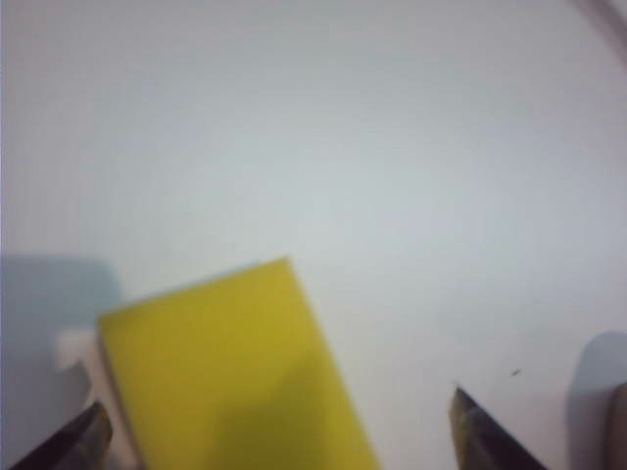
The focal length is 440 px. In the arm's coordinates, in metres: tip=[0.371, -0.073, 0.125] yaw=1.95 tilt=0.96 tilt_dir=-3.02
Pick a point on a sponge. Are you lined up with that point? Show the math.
Sponge: pixel (229, 382)
Spot straight below the gripper: (228, 418)
Error right in the image ≈ -0.001 m
Error up in the image ≈ 0.011 m
Image right, in the arm's axes = (cos(yaw), sin(yaw)) = (cos(1.95), sin(1.95)) = (-0.370, 0.929)
Image up, in the arm's axes = (-sin(yaw), cos(yaw)) = (-0.929, -0.370)
Move = error right * image right + error up * image up = -0.001 * (-0.370, 0.929) + 0.011 * (-0.929, -0.370) = (-0.010, -0.005) m
New position = tip + move = (0.371, -0.073) + (-0.010, -0.005) = (0.361, -0.078) m
Distance to move = sqrt((-0.010)^2 + (-0.005)^2) = 0.011 m
Lined up (within 0.02 m)? 0.011 < 0.02, so yes
